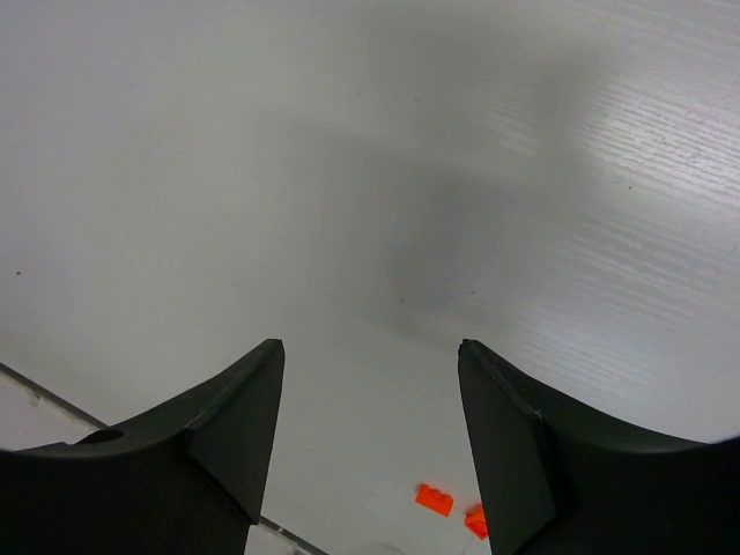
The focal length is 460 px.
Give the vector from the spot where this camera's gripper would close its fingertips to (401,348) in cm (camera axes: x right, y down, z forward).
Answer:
(1.7, 1.8, 12.5)

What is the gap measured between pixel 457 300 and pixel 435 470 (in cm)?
12.2

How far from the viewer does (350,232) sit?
0.26m

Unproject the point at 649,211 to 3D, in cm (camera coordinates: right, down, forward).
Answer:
(12.3, -3.3, 20.5)

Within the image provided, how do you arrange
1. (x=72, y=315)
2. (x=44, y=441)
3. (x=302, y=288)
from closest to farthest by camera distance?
(x=302, y=288), (x=72, y=315), (x=44, y=441)

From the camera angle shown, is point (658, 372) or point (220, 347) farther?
point (220, 347)

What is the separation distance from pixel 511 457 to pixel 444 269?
16.0cm

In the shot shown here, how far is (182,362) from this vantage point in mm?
347

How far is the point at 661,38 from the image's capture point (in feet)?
0.60

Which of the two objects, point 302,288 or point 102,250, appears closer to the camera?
point 302,288

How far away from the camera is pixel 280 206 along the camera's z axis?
0.890ft

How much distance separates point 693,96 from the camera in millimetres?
186

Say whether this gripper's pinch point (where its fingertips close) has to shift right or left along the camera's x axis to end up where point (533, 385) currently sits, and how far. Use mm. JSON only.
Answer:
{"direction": "right", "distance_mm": 38}

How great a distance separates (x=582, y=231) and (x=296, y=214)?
0.16m

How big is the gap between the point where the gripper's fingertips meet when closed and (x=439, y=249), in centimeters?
11.1

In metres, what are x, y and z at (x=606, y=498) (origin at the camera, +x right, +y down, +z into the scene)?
(0.028, 0.027, 0.056)

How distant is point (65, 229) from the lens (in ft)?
1.13

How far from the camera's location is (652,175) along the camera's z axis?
0.20 metres

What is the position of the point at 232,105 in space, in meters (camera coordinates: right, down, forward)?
(-0.084, -0.102, 0.260)

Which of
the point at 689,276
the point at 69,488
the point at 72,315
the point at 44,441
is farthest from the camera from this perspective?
the point at 44,441

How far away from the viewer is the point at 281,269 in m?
0.29

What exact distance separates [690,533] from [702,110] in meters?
0.20

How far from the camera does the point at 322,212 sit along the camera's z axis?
26.3 cm

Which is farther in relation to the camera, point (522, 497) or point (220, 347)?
point (220, 347)

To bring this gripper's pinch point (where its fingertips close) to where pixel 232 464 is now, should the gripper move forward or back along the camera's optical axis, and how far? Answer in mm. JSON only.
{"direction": "back", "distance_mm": 52}

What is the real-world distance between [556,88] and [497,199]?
5.6 cm
